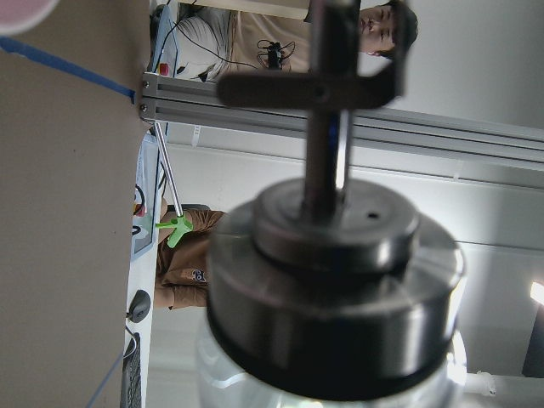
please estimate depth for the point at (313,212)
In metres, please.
about 0.164 metres
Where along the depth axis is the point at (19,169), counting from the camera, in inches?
about 11.5 inches
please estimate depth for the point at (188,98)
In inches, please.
about 22.0 inches
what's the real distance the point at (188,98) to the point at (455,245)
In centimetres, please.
about 46.4 centimetres
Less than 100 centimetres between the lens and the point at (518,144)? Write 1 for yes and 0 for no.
1
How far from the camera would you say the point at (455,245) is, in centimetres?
about 17.5 centimetres
